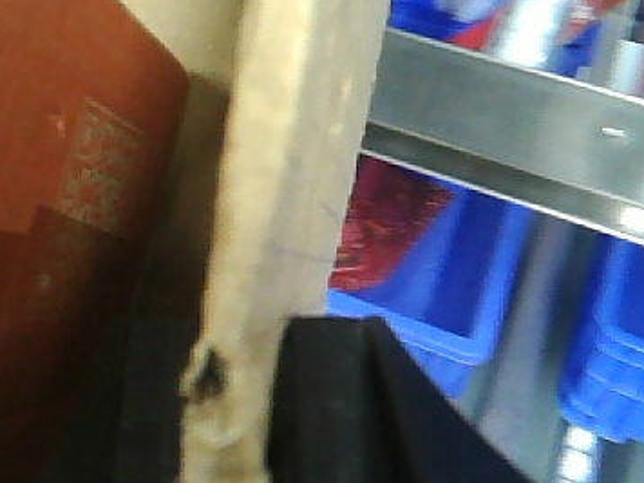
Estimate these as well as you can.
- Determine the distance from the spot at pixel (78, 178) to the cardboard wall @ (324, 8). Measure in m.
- Estimated: 0.063 metres.
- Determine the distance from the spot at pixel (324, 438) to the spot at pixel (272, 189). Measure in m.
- Estimated: 0.023 metres.
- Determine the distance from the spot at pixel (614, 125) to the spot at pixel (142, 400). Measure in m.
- Estimated: 0.415 metres.
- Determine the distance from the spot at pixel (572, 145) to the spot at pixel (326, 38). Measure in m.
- Estimated: 0.405 metres.
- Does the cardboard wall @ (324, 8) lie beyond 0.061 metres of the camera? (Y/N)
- Y
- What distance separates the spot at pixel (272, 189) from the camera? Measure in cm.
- 8.3 centimetres from the camera.
